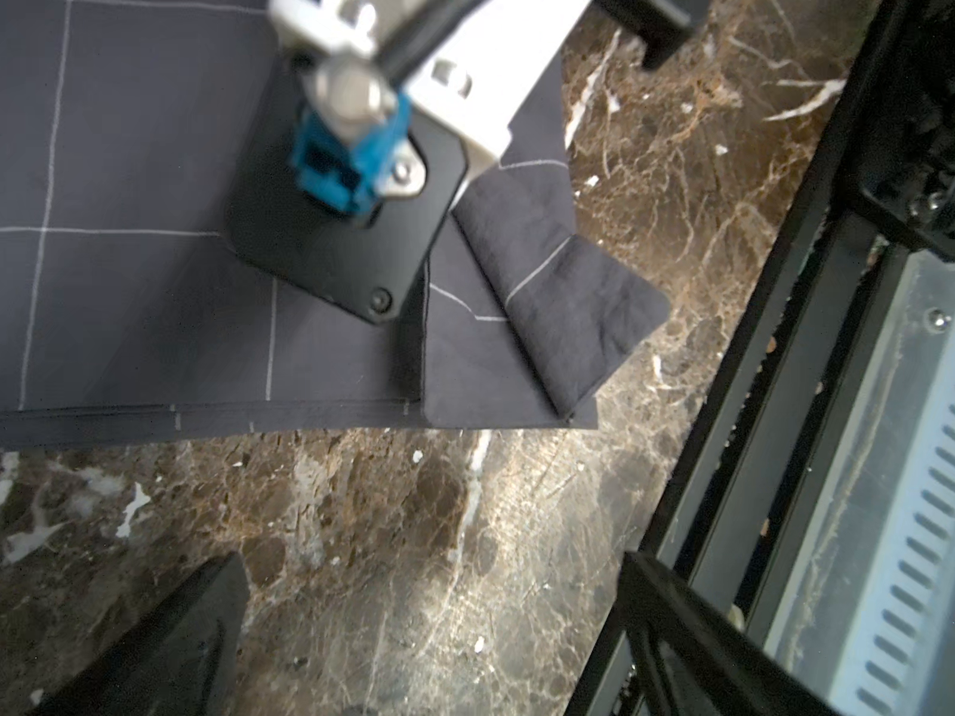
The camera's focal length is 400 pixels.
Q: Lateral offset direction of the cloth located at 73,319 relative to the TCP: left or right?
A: Left
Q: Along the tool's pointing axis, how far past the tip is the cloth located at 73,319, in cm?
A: 7.2 centimeters
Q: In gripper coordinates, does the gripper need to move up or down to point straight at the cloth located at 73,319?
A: Up
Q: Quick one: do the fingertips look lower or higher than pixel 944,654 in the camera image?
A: Higher
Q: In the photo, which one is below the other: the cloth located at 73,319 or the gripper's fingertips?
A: The gripper's fingertips
